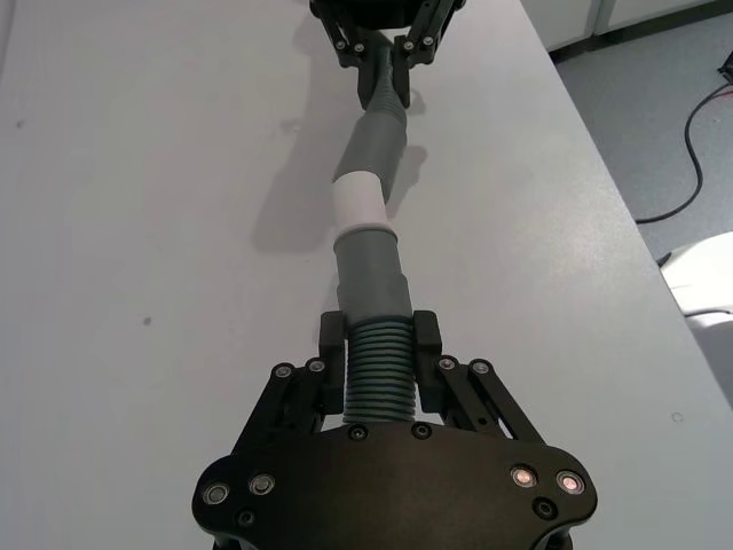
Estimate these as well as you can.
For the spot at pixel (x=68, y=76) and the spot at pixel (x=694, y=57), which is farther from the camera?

the spot at pixel (x=694, y=57)

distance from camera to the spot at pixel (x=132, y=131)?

35.3 cm

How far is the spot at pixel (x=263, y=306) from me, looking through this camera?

27.6 cm

